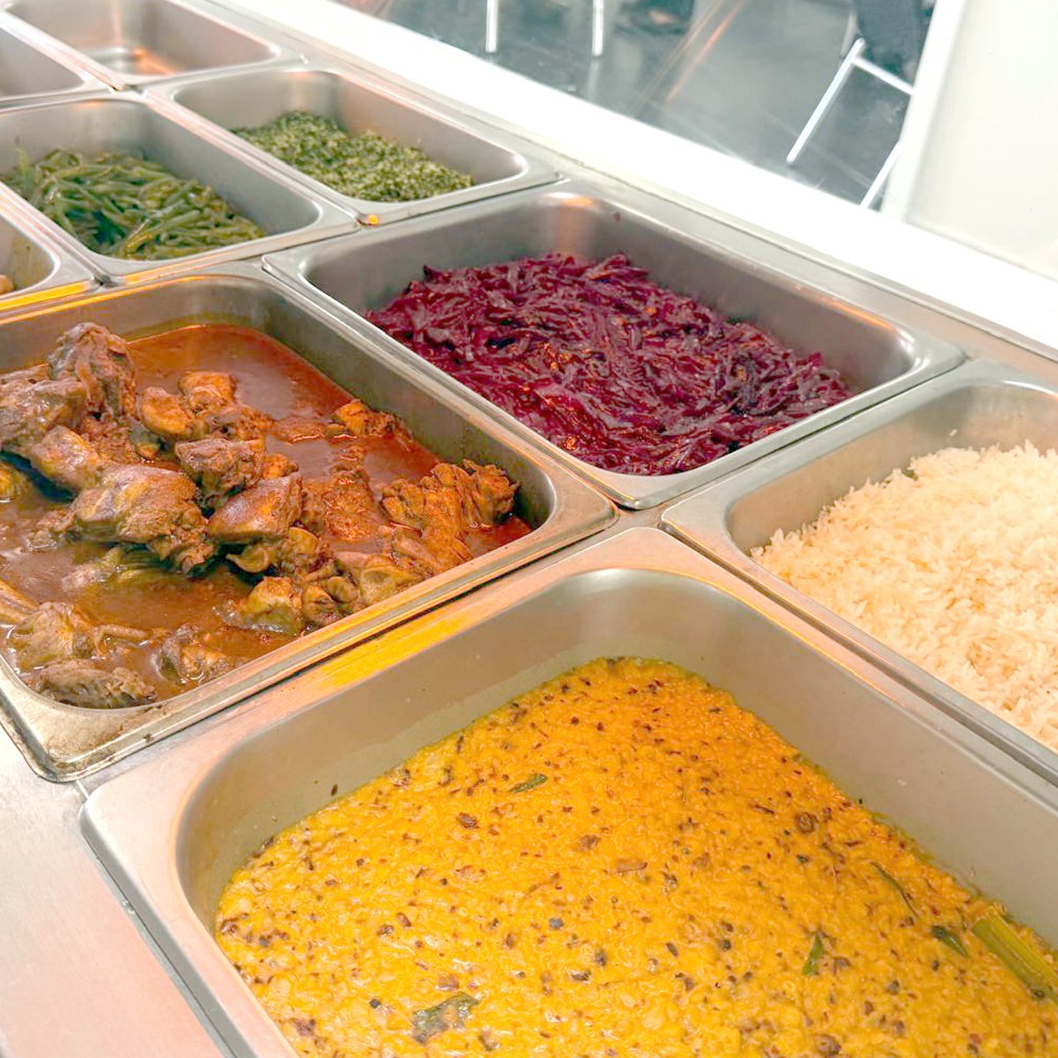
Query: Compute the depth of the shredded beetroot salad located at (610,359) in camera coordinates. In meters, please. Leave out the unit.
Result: 0.776
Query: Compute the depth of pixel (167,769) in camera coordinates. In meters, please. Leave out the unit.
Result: 0.495
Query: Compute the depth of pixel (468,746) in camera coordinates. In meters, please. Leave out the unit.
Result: 0.557
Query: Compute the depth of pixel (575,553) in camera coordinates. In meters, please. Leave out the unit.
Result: 0.594
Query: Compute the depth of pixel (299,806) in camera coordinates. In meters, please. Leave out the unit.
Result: 0.528
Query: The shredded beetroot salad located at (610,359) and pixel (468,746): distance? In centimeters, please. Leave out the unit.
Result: 27.6
